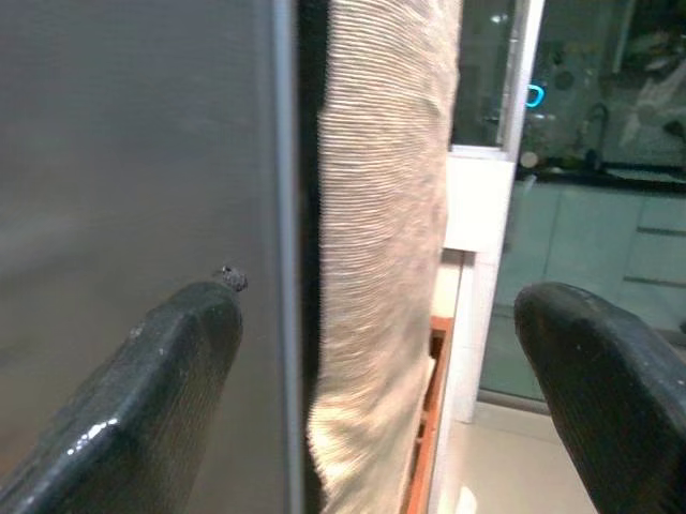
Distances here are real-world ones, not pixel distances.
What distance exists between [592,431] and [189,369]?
0.067 meters

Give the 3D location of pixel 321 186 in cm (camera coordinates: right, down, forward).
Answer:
(-1.1, -2.5, 14.5)

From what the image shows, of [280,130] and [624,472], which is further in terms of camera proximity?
[280,130]

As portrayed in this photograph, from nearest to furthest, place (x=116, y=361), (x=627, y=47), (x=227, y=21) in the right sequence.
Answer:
(x=116, y=361)
(x=227, y=21)
(x=627, y=47)

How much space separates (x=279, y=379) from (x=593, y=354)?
11.9 centimetres

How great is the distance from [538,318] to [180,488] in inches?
2.94

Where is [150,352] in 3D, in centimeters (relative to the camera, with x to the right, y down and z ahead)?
(-3.1, 1.4, 6.4)

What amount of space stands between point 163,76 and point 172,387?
108 mm

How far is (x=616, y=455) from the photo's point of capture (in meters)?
0.067

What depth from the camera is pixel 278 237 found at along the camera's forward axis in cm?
14.3

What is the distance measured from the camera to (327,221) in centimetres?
15.1

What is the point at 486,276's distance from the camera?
3.457ft

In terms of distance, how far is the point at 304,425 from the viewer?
17.7cm

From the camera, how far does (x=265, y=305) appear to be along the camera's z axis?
150mm

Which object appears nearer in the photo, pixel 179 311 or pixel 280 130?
pixel 179 311

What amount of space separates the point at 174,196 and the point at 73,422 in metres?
0.103

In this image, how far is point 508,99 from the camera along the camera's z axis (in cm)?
93.1

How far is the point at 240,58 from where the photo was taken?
12.6cm

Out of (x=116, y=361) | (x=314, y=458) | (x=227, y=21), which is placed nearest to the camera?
(x=116, y=361)

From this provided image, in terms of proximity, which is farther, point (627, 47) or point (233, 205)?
point (627, 47)

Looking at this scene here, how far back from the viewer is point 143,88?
13.5cm

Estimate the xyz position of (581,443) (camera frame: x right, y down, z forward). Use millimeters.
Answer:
(40, 32, 76)

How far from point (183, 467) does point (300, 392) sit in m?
0.104
